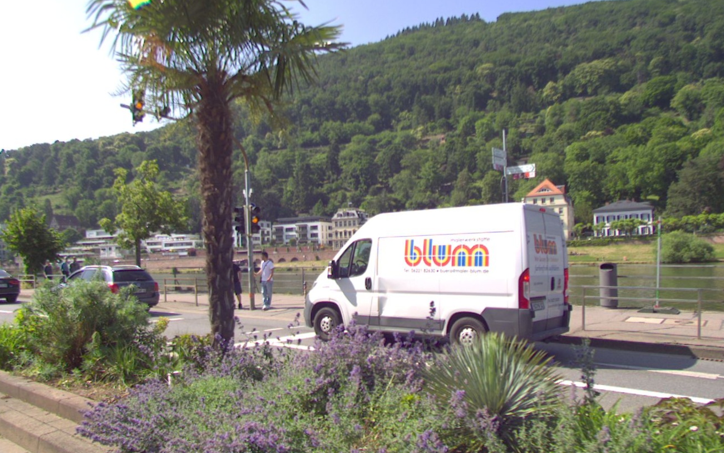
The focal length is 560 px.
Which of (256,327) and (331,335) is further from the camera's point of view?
(256,327)

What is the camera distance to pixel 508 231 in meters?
8.59

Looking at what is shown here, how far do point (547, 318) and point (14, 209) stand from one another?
108 ft

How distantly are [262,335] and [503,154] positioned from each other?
8572mm

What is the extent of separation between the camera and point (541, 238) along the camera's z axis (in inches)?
354

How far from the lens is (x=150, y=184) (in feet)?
82.9

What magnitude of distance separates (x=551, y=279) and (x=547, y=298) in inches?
13.1

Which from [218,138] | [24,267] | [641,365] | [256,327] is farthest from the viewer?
[24,267]

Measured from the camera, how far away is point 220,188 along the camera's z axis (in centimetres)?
483

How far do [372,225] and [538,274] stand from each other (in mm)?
3046

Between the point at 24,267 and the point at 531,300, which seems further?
the point at 24,267

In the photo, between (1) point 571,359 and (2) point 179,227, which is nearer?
(1) point 571,359

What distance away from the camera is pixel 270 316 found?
1580 cm

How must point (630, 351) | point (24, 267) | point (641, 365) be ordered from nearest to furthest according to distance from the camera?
point (641, 365), point (630, 351), point (24, 267)

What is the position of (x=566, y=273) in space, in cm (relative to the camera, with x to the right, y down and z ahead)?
(353, 79, 973)

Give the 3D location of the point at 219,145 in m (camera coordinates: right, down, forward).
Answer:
(-1.25, -0.69, 4.86)

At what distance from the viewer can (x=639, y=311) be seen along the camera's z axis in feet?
43.8

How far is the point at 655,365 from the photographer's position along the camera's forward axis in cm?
850

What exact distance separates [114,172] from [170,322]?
71.3 feet

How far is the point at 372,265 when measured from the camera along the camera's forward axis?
10.0 m

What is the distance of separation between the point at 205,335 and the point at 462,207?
629 cm

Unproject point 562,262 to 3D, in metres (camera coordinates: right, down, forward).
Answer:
(3.47, 0.61, 9.76)

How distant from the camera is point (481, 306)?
8.73 meters
